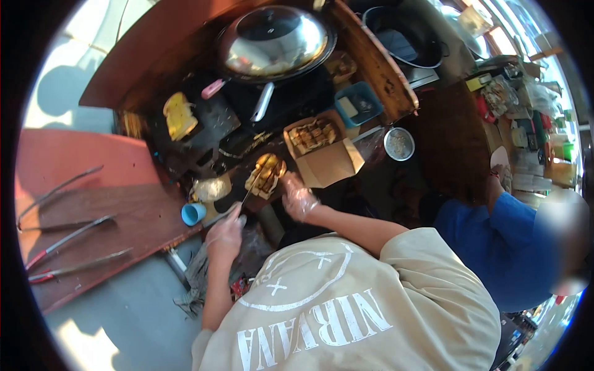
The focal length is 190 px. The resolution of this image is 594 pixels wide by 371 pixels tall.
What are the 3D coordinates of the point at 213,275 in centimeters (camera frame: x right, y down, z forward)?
(-21.3, 19.3, 37.0)

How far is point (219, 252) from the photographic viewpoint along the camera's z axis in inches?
15.20

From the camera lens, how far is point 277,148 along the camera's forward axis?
0.630 metres

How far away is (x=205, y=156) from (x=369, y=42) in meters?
0.558

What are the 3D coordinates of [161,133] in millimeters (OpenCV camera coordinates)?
(-505, -202, 495)

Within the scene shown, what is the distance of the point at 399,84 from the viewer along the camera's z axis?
38.2 cm

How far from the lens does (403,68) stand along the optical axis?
22.64 inches

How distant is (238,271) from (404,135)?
815 millimetres

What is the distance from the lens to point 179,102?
43.8cm

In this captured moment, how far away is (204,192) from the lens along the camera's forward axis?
59.1cm

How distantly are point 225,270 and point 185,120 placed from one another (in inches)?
17.08

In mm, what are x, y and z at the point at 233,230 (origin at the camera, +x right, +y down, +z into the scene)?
(-179, 96, 438)

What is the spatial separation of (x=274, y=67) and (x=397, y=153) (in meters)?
0.461

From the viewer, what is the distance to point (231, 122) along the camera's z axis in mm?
482

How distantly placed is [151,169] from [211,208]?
28.2 cm

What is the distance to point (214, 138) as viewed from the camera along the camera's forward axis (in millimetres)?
490

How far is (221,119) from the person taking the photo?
1.584 ft
